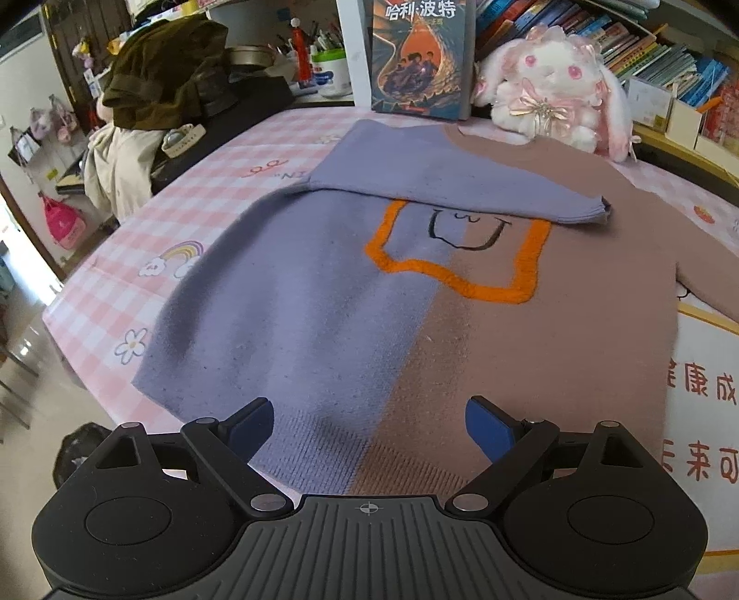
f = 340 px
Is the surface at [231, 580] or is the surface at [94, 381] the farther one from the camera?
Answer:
the surface at [94, 381]
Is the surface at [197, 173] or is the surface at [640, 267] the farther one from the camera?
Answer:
the surface at [197, 173]
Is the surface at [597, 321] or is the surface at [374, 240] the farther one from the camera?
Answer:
the surface at [374, 240]
